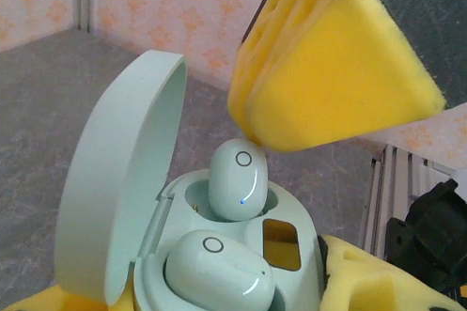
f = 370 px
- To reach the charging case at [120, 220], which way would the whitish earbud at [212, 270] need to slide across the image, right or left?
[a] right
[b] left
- [b] left
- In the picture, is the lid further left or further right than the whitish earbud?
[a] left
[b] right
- [a] left
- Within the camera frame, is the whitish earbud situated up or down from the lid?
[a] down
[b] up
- [a] down
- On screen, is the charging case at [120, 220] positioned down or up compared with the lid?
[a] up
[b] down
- [b] down
